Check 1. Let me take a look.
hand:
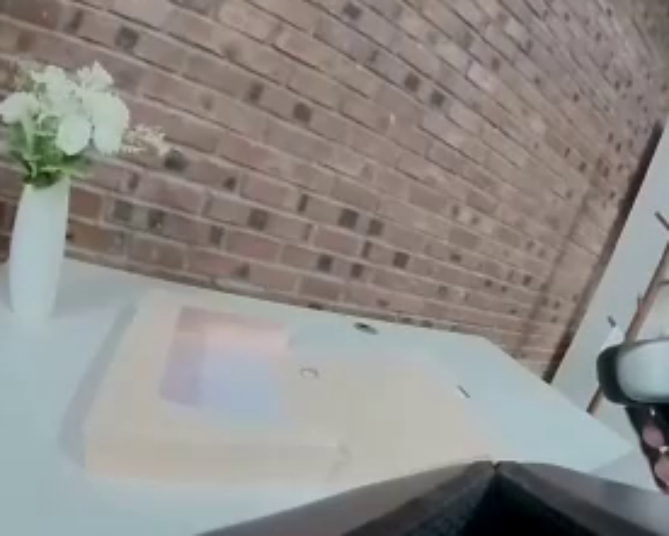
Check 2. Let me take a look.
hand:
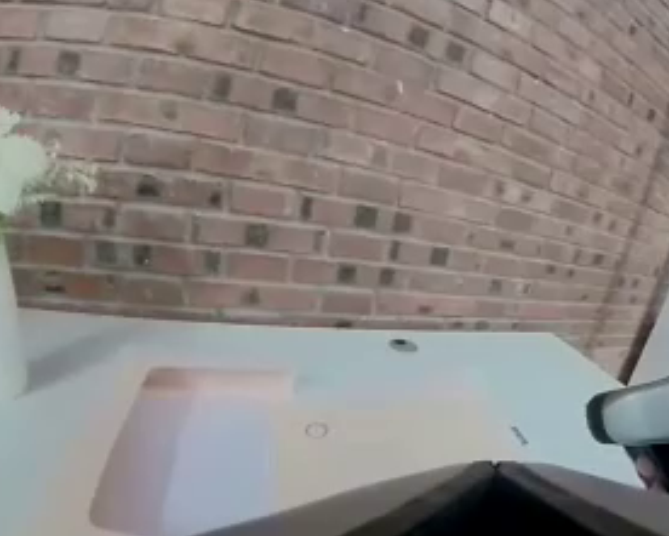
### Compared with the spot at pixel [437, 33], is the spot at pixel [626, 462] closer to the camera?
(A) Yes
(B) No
A

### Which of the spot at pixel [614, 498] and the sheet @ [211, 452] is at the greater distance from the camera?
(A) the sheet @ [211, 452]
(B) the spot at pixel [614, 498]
A

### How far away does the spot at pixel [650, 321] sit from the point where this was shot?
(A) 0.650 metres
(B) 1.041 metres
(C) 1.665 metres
B

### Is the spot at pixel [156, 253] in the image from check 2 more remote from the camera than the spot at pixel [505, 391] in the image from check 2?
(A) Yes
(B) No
A

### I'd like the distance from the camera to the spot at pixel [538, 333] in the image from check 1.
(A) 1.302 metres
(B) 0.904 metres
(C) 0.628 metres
A

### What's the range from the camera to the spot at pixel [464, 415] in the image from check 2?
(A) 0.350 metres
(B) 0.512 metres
B

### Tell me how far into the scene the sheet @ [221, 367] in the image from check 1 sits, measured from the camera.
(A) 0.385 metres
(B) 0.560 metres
B

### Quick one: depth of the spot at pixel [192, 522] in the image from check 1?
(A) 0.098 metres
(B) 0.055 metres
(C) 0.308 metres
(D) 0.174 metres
C

